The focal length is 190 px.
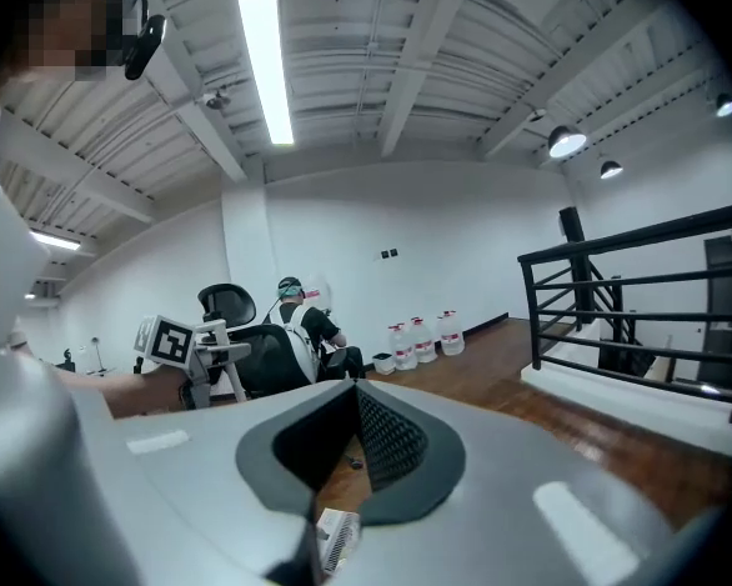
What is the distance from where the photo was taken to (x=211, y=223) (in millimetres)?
1881

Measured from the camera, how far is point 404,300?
7.761ft

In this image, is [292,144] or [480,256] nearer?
[292,144]

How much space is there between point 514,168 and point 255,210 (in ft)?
14.734

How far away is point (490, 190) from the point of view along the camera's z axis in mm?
2583

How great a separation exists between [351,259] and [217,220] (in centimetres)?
179.8

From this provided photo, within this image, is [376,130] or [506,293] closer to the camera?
[376,130]

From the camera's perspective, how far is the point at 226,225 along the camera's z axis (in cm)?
178.8

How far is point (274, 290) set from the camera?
1902 millimetres

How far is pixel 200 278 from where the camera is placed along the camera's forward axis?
6.107 feet

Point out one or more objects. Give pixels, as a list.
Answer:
- pan (337, 536)

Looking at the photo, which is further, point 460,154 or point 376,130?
point 460,154

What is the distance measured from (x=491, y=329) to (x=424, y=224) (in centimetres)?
181.3

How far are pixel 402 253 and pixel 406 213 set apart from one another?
553mm

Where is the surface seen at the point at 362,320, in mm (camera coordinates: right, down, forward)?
(-38, 334, 2272)

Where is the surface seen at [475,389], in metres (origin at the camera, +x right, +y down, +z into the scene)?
(0.913, 0.806, 1.369)

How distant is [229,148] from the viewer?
4.280 ft

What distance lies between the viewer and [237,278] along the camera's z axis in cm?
182.2
